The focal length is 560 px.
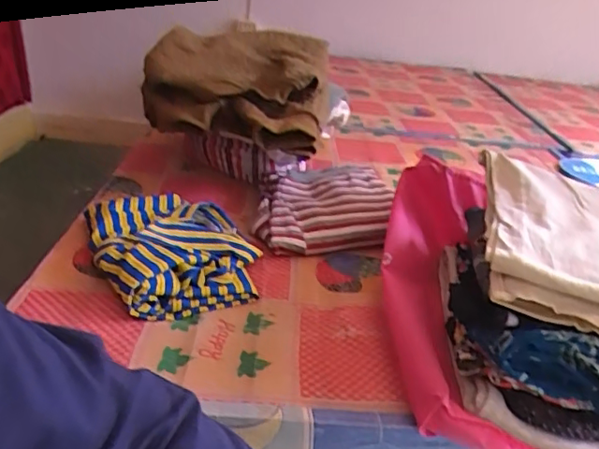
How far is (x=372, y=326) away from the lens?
2.113 ft

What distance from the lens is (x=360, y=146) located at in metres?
1.30

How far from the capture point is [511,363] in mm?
485

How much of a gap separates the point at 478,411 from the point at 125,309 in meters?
0.39

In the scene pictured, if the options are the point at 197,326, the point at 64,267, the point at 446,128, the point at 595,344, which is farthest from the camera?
the point at 446,128

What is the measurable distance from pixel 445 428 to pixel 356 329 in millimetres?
166

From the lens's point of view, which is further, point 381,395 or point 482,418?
point 381,395

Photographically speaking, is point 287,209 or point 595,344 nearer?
point 595,344

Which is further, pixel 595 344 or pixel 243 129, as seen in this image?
pixel 243 129

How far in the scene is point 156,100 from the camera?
861 mm

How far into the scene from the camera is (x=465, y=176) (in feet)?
2.42

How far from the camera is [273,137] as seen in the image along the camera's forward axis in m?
0.82

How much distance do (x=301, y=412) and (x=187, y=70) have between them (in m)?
0.55

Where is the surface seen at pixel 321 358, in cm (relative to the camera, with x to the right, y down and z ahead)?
(2.4, 14.5, 60.3)

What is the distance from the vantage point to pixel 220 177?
97.7cm

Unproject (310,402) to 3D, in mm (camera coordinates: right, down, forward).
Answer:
(11, 173, 545)

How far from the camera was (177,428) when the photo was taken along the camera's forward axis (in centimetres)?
33.4

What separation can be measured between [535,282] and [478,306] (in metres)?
0.06

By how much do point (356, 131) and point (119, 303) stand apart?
0.84m

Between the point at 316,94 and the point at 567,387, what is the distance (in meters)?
0.54

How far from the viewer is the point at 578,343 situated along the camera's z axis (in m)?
0.48

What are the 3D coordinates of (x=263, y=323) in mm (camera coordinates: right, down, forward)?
(-41, 113, 646)

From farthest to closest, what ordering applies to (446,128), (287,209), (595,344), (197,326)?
(446,128) → (287,209) → (197,326) → (595,344)
